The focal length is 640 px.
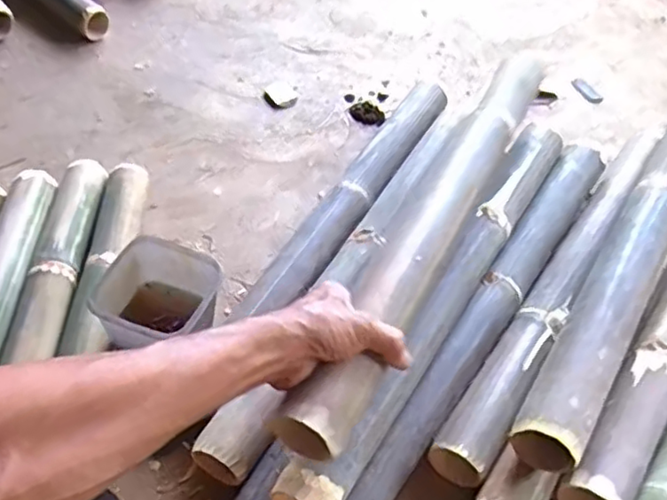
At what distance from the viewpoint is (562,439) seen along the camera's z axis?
59.3 cm

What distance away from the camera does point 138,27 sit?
45.01 inches

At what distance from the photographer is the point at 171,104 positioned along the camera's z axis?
3.378ft

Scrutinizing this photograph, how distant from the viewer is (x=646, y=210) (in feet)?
2.676

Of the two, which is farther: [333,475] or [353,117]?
[353,117]

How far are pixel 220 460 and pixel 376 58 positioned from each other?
800mm

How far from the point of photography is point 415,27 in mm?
1213

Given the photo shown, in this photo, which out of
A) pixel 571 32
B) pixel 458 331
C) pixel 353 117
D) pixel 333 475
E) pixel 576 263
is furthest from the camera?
pixel 571 32

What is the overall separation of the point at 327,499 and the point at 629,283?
0.420 m

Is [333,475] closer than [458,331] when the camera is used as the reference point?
Yes

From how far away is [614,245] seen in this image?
0.791m

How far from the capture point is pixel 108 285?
0.655 metres

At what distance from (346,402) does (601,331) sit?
1.066 ft

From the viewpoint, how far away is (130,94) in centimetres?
101.8

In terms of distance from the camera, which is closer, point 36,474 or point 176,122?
point 36,474

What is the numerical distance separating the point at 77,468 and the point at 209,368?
0.357 ft

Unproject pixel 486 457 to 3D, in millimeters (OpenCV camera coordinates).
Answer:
(152, 208, 638)

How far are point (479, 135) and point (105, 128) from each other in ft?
1.827

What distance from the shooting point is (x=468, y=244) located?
2.494ft

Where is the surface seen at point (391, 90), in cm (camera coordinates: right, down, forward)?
(9.6, -26.7, 111.1)

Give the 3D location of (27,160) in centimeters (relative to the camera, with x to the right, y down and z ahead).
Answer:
(-44.1, -13.0, 89.7)

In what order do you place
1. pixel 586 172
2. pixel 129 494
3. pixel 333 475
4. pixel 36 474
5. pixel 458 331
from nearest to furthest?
pixel 36 474
pixel 333 475
pixel 129 494
pixel 458 331
pixel 586 172

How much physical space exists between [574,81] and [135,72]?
29.88 inches
